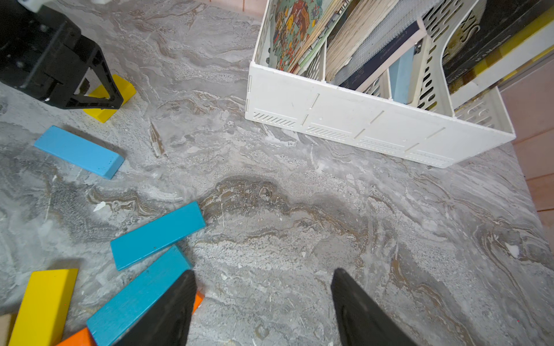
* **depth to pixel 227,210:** 243 millimetres
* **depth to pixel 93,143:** 233 millimetres
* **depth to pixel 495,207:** 308 millimetres
